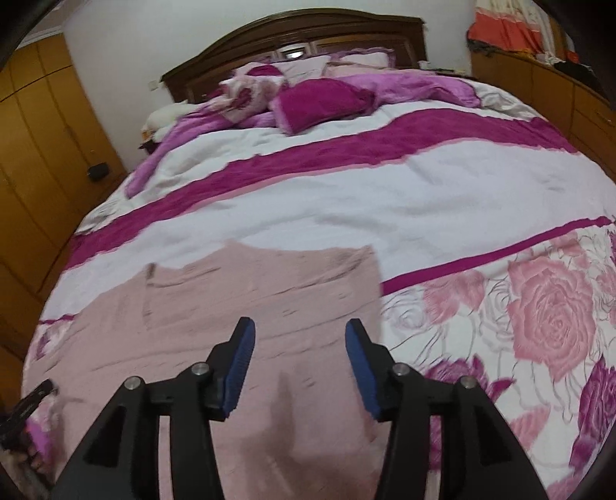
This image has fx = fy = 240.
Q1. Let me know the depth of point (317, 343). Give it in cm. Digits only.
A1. 17.5

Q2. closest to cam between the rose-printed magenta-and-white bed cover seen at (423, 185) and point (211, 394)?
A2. point (211, 394)

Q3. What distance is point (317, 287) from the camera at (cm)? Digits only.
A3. 21.2

